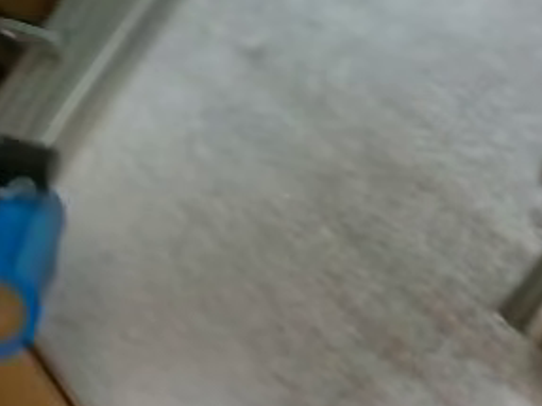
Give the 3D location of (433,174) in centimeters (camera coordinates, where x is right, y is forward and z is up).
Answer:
(6.9, 49.0, 1.2)

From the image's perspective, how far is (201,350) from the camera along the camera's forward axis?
0.546 meters

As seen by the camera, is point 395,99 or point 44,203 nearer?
point 44,203

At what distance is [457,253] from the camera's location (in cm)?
46.7

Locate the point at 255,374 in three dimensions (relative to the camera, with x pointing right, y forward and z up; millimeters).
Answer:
(-7, 518, -77)

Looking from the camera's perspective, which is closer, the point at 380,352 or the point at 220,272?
the point at 380,352

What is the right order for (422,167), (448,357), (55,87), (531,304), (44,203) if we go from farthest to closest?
(55,87)
(422,167)
(448,357)
(531,304)
(44,203)

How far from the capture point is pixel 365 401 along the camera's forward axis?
18.60 inches

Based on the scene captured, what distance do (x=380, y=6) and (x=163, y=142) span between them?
0.147m

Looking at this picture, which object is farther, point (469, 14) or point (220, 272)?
point (220, 272)

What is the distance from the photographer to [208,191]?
58.3cm

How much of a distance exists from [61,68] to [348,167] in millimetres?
237

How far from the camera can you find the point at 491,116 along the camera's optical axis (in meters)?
0.480

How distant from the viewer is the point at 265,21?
600 mm

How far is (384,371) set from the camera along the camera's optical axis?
0.471 metres

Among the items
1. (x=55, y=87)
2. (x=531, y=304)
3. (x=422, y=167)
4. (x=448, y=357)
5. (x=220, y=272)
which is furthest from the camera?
(x=55, y=87)

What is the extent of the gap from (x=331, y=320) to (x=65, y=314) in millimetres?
187

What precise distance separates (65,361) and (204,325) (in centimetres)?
10.1

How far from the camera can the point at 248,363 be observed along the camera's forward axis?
524mm

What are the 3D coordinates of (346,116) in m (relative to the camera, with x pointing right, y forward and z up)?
(0.035, 0.536, 0.041)

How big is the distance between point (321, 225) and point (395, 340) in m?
0.074

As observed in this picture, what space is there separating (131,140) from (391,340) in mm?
228

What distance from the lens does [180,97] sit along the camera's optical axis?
625 mm
